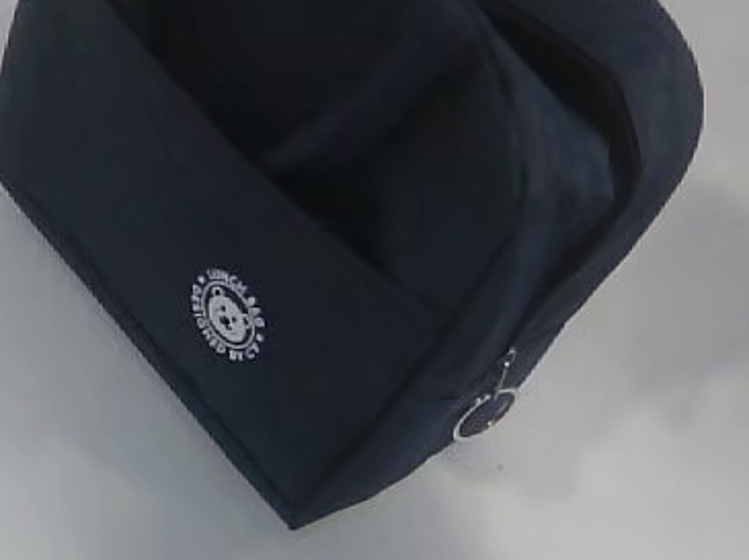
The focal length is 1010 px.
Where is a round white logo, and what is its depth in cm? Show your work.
Location: (232, 318)
Edge pixels: (205, 270), (250, 360)
Apparent span = √((250 − 205)² + (360 − 270)²) = 101 px
True span ≈ 3.4 cm
Depth = focal length × true span ÷ apparent span = 1010 × 3.4 ÷ 101 = 34.0 cm
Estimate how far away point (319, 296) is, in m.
0.31
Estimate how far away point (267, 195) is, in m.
0.30
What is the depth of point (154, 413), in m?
0.40
